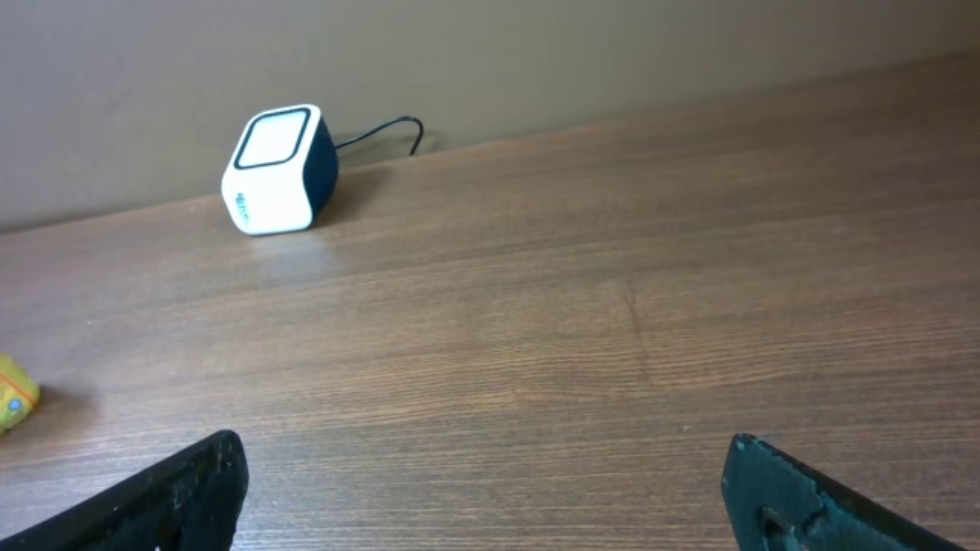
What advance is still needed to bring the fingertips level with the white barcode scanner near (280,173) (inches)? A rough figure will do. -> 15in more.
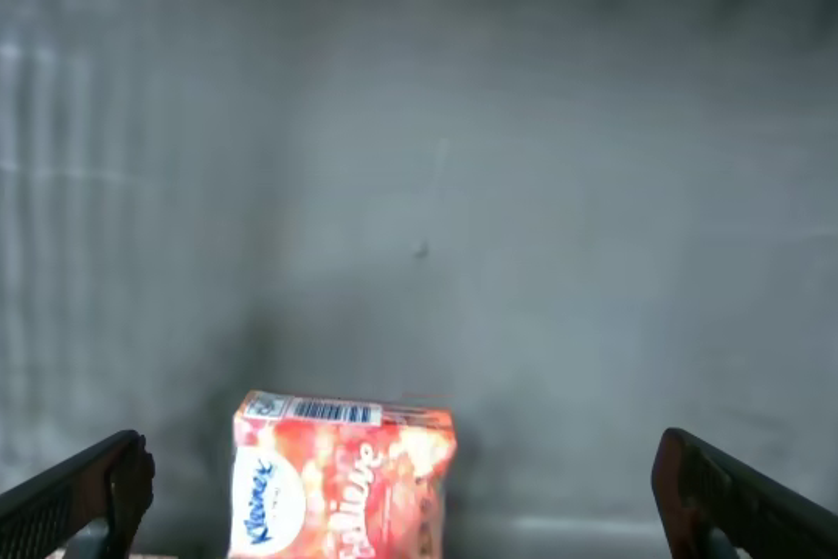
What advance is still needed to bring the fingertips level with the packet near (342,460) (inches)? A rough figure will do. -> 2in more.
